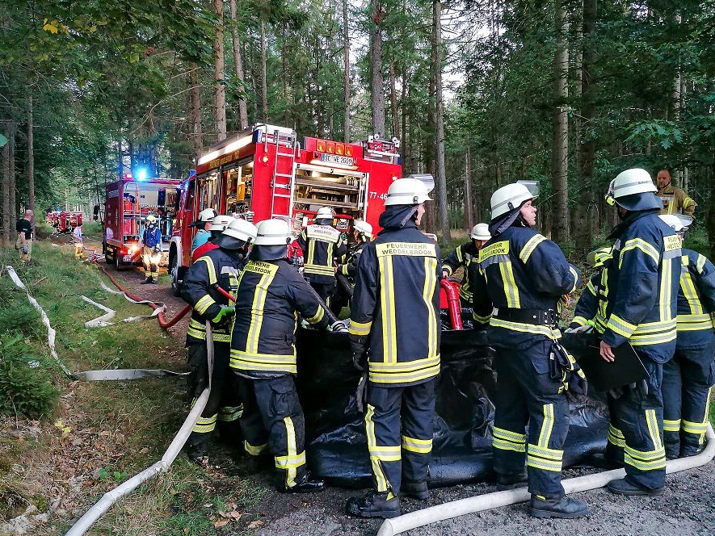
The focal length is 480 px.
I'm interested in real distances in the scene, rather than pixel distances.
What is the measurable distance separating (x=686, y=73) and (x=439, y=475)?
23.4ft

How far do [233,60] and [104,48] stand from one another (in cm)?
953

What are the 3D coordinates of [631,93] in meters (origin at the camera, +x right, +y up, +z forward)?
(4.78, 3.06, 8.36)

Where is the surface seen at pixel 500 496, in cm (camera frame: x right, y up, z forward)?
(90, -144, 307)

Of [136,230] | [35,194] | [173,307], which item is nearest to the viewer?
[173,307]

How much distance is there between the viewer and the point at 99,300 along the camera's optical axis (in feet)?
29.9

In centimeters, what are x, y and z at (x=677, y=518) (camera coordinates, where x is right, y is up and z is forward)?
(196, -153, 298)

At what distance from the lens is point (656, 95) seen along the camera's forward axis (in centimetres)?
813

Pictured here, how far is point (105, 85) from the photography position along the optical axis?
891 cm

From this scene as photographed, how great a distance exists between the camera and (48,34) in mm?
4370

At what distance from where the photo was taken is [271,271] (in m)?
3.49

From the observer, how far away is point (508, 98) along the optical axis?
10434 mm

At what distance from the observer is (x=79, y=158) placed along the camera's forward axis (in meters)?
26.5

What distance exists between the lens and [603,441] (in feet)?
12.3

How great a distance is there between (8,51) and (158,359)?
372 cm

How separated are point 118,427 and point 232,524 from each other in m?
1.86

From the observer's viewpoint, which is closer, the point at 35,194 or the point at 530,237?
the point at 530,237

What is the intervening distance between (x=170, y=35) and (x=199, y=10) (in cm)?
39

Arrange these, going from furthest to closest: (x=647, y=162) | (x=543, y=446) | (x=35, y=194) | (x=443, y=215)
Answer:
(x=35, y=194)
(x=443, y=215)
(x=647, y=162)
(x=543, y=446)

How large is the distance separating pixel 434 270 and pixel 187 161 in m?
27.1

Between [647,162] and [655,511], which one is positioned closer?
[655,511]

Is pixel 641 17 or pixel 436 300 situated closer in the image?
pixel 436 300

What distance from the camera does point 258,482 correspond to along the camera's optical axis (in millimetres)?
3578
